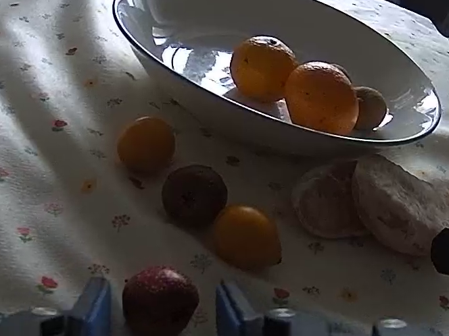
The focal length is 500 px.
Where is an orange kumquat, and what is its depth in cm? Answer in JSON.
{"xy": [245, 235], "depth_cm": 18.3}
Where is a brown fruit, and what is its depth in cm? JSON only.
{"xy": [193, 193], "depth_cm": 19.6}
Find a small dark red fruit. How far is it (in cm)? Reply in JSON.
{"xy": [159, 301], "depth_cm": 15.0}
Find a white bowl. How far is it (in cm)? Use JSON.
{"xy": [185, 32], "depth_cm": 32.5}
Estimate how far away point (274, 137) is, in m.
0.222
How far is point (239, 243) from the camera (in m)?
0.183
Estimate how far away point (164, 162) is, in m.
0.219
